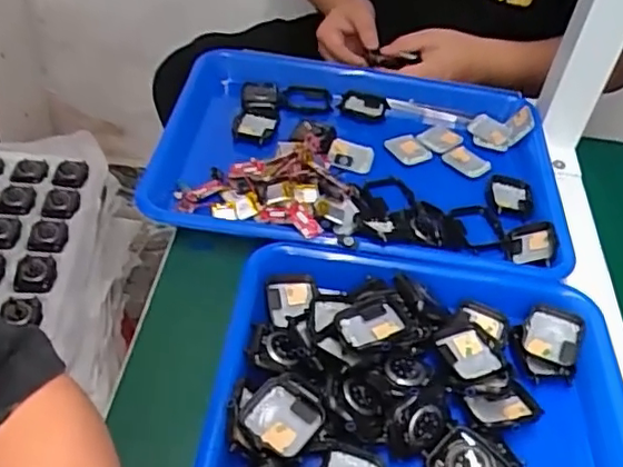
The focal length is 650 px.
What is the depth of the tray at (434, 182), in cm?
58.1
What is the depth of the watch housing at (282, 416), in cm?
37.0
